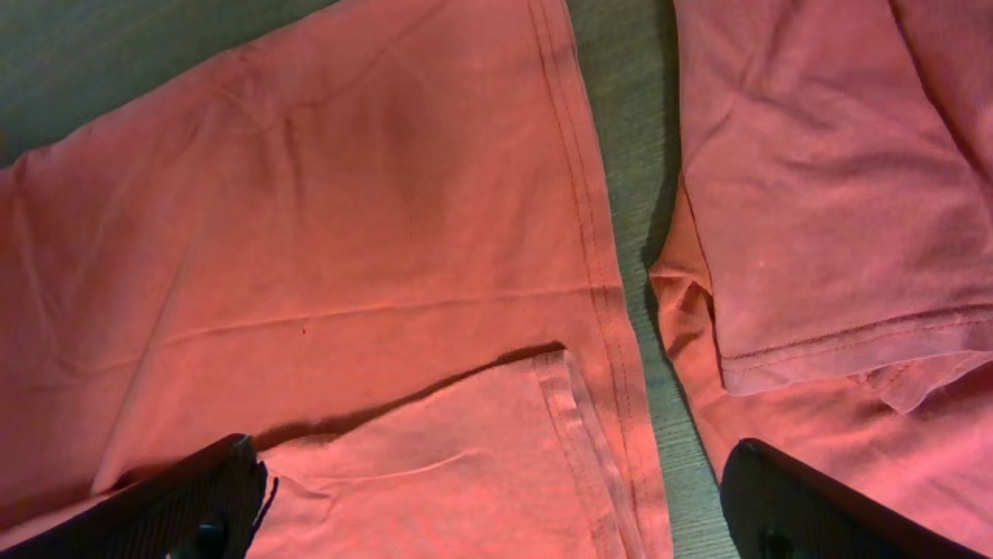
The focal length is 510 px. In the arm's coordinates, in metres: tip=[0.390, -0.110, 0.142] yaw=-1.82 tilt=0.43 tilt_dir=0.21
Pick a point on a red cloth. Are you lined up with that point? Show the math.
Red cloth: at (312, 233)
Going straight down, the gripper lands at: (555, 337)
Error right in the image ≈ -0.127 m
Error up in the image ≈ 0.050 m
Image right, in the arm's axes = (cos(yaw), sin(yaw)) = (cos(-1.82), sin(-1.82)) = (-0.247, -0.969)
Image up, in the arm's axes = (-sin(yaw), cos(yaw)) = (0.969, -0.247)
Move = error right × image right + error up × image up = -0.127 × (-0.247, -0.969) + 0.050 × (0.969, -0.247) = (0.080, 0.111) m
New position = tip + move = (0.390, -0.110) + (0.080, 0.111) = (0.470, 0.001) m
Distance to move = √(0.080² + 0.111²) = 0.137 m
Lined up (within 0.02 m)? 0.137 ≥ 0.02, so no
